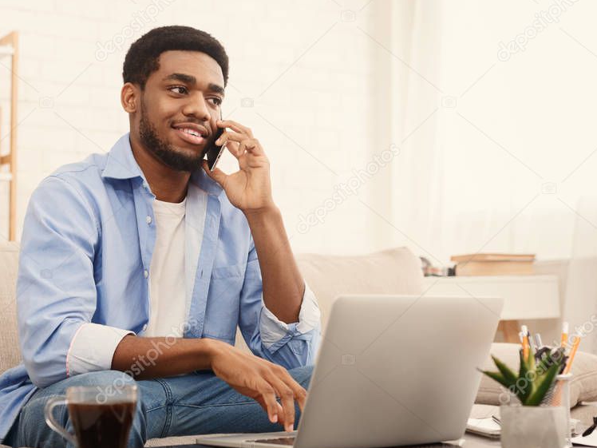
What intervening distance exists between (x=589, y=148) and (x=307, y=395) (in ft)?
7.68

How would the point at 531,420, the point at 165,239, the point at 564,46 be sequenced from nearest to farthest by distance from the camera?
the point at 531,420, the point at 165,239, the point at 564,46

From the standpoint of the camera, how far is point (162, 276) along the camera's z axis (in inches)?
70.1

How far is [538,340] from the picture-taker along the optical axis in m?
1.34

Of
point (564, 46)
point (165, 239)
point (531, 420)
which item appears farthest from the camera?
point (564, 46)

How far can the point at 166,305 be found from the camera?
1760mm

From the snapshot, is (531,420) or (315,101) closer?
(531,420)

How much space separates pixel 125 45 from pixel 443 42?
1.34m

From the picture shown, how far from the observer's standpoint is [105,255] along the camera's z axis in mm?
1675

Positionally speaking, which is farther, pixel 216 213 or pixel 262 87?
pixel 262 87

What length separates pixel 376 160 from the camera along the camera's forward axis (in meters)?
4.27

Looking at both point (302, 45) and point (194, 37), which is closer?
point (194, 37)

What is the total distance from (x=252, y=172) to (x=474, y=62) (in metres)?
2.14

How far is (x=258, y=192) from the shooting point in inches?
72.1

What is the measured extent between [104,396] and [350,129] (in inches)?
128

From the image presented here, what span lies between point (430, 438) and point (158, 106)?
0.96m

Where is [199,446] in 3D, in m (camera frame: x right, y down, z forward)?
(-0.14, 0.31, 1.26)

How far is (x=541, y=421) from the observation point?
1.09m

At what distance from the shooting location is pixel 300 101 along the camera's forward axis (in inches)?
160

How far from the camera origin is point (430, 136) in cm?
393

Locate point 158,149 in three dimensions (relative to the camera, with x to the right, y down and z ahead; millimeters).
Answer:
(-286, -151, 1864)

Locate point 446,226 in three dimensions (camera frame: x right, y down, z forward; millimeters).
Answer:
(627, 10, 3855)

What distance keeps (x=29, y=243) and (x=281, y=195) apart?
2.42 metres
